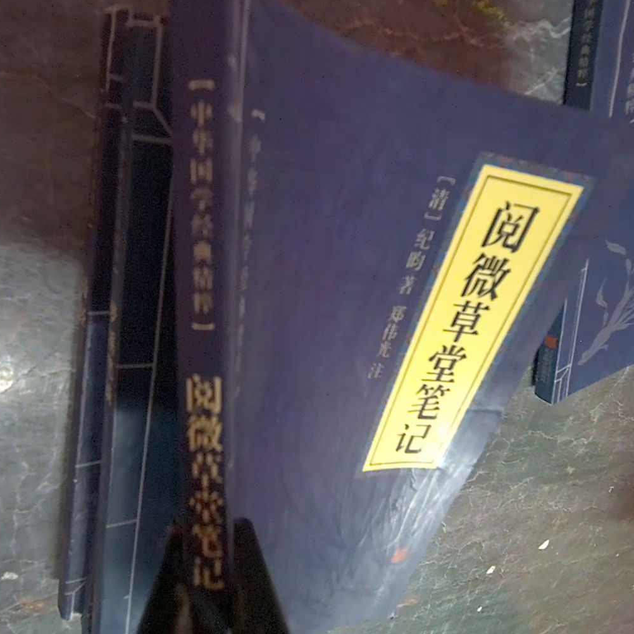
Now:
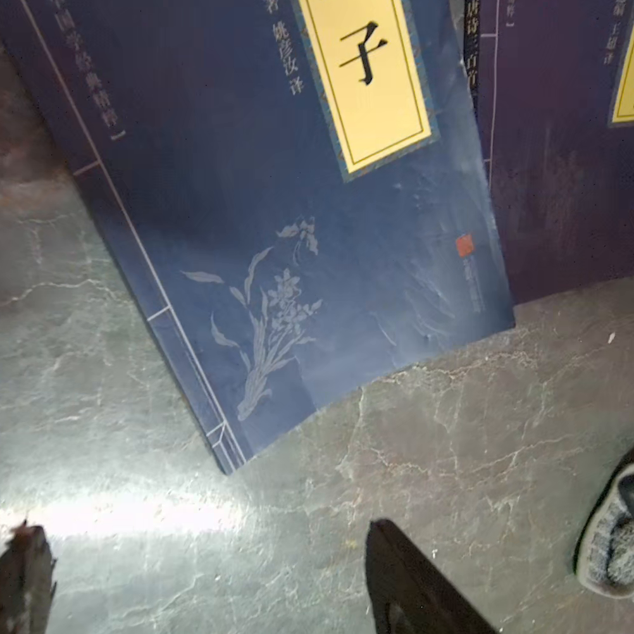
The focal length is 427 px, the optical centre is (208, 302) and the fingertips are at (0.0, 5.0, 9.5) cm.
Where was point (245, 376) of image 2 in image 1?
[598, 331]
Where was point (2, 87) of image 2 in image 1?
[553, 64]
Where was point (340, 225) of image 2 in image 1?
out of view
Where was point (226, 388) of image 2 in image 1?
[584, 338]
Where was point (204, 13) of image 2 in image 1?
out of view
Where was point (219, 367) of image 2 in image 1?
[587, 321]
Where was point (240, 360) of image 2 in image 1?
[602, 318]
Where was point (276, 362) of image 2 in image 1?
[623, 324]
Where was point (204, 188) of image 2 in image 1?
out of view
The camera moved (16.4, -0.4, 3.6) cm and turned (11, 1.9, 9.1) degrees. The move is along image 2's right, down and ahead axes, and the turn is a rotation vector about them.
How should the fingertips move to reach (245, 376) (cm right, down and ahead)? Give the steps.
Same point in image 1: (598, 331)
Lens distortion: small
Corrected for the turn = (598, 331) rotated by (-11, -1.9, -9.1) degrees = (585, 352)
Shift in x = 585 − 245 = 340 px
Pixels from centre = 585 − 208 = 377 px
Depth = (focal length × move right − pixels from centre × move ahead) ÷ shift = (427 × 16.4 − 377 × 3.6) ÷ 340 = (7002.8 − 1357.2) ÷ 340 = 5645.6 ÷ 340 = 16.6 cm
Right of the camera ≈ 1.4 cm
Down from the camera ≈ 2.7 cm
From the fingertips = (right, down, depth) − fingertips = (1.4, 2.7, 16.6) − (0.0, 5.0, 9.5) = (1.4, -2.3, 7.1) cm
If I closed now, would that point be between the fingertips? no
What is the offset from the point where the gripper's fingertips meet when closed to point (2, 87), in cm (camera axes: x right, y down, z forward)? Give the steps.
Same point in image 1: (553, 64)
Lens distortion: small
Corrected for the turn = (553, 64) rotated by (-11, -1.9, -9.1) degrees = (470, 123)
Shift in x = 470 − 2 = 468 px
Pixels from centre = 470 − 208 = 262 px
Depth = (focal length × move right − pixels from centre × move ahead) ÷ shift = (427 × 16.4 − 262 × 3.6) ÷ 468 = (7002.8 − 943.2) ÷ 468 = 6059.6 ÷ 468 = 12.9 cm
Right of the camera ≈ -6.2 cm
Down from the camera ≈ -6.1 cm
From the fingertips = (right, down, depth) − fingertips = (-6.2, -6.1, 12.9) − (0.0, 5.0, 9.5) = (-6.2, -11.1, 3.4) cm
If I closed now, would that point be between the fingertips? no
